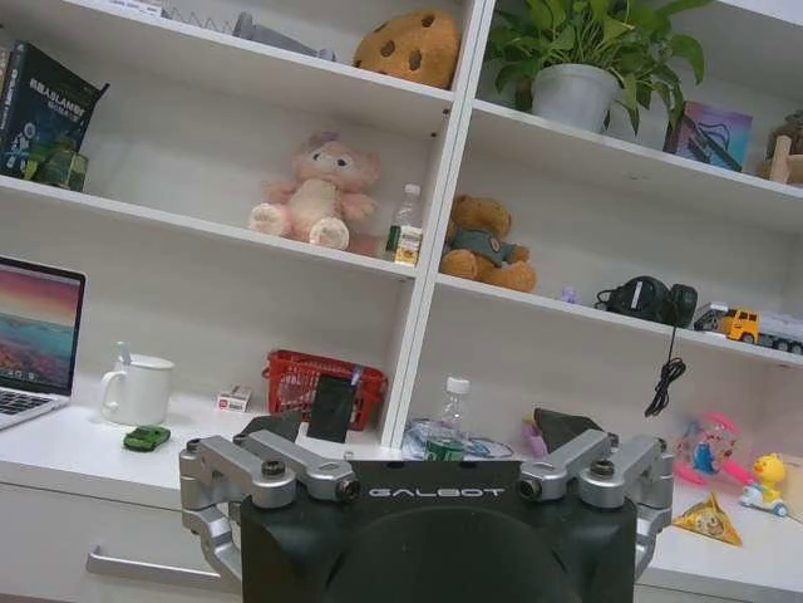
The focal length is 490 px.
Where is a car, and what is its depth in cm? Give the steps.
Location: (147, 439)
Edges: (124, 438), (170, 438)
Size in pixels = 170 - 124 = 46 px
Physical size: about 6.4 cm
Depth = focal length * physical size / size in pixels = 490 * 6.4 / 46 = 68.2 cm
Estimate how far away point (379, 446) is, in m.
0.934
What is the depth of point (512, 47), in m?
1.064
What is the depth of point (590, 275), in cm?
124.0
